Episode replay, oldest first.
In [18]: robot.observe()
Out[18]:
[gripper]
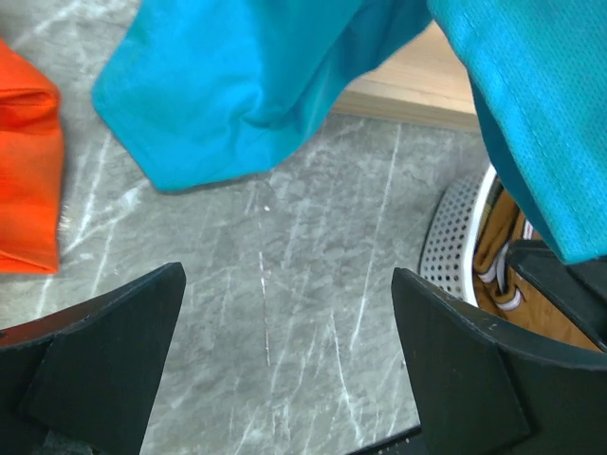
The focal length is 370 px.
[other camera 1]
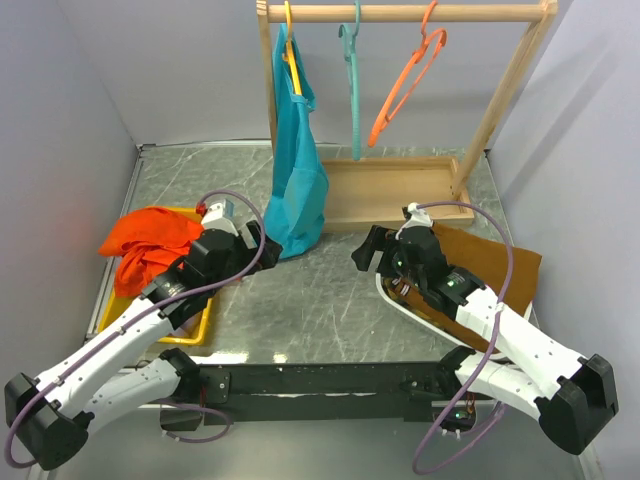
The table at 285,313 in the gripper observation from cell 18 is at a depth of 36.0 cm.
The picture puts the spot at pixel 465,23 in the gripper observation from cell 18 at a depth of 12.9 cm.
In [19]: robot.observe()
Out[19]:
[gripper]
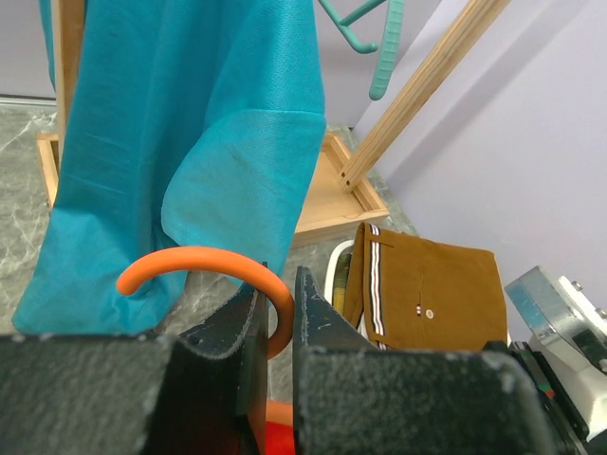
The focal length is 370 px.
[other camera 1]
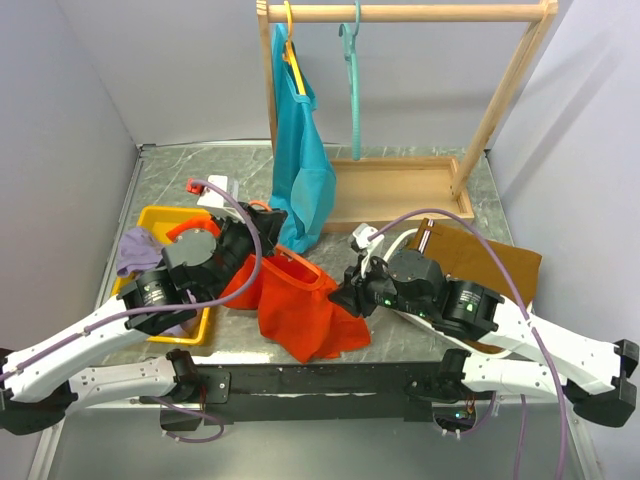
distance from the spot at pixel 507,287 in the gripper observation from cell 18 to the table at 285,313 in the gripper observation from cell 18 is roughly 24.1 cm
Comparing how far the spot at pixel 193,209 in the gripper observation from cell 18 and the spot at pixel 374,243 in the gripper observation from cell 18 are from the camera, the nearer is the spot at pixel 193,209 in the gripper observation from cell 18.
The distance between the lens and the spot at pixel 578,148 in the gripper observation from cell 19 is 60.2 cm.
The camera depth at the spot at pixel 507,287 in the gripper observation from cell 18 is 39.6 cm.
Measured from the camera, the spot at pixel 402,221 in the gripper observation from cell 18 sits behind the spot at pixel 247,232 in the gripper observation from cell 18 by 10.7 cm.
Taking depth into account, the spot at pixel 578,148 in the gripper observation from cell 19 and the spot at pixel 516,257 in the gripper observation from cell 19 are 21.5 cm apart.
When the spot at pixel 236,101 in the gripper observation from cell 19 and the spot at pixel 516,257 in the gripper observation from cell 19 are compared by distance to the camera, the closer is the spot at pixel 236,101 in the gripper observation from cell 19.
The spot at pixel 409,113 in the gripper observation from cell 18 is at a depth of 44.4 cm.
